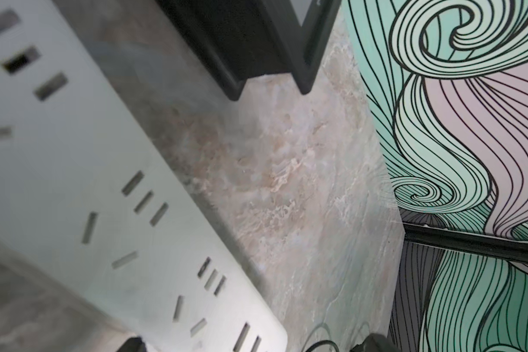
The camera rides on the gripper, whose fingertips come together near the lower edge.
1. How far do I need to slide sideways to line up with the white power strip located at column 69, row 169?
4.8 centimeters to the left
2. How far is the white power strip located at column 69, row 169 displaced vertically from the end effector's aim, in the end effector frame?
5.7 centimeters up
